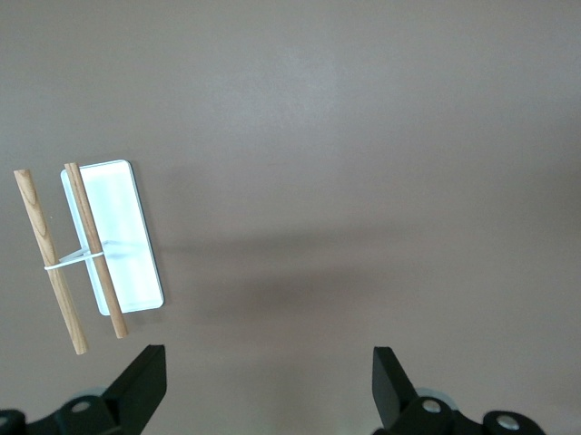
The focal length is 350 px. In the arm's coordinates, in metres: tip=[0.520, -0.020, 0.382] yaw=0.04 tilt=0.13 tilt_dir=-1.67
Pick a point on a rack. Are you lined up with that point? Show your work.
Rack: at (95, 254)
Spot straight below the gripper: (290, 209)
Gap right in the picture: about -0.248 m
Gap up in the picture: about -0.035 m
Picture right, in the arm's axes = (cos(yaw), sin(yaw)) = (cos(0.04), sin(0.04)) = (0.999, 0.040)
Picture up, in the arm's axes = (-sin(yaw), cos(yaw)) = (-0.040, 0.999)
Move = gap right * picture right + gap up * picture up = -0.248 * (0.999, 0.040) + (-0.035) * (-0.040, 0.999) = (-0.246, -0.045) m
Goal = tip + move = (0.520, -0.020) + (-0.246, -0.045) = (0.274, -0.065) m
Distance to move = sqrt((-0.246)^2 + (-0.045)^2) = 0.250 m
Lined up (within 0.02 m)? 0.250 >= 0.02, so no
